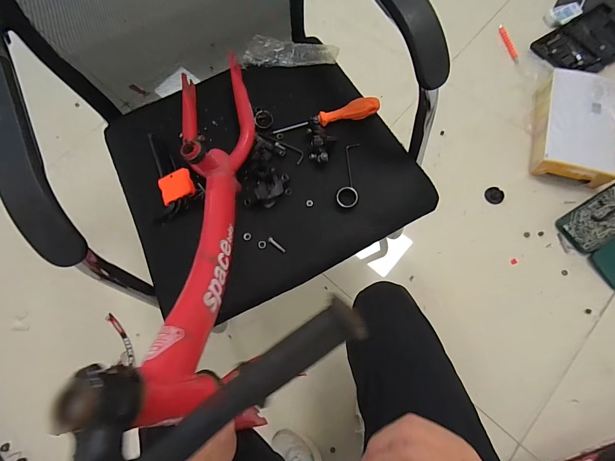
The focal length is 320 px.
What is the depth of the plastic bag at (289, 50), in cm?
61.1
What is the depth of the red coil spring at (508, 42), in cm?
113.7
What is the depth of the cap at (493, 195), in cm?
99.1
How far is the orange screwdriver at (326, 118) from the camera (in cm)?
56.0
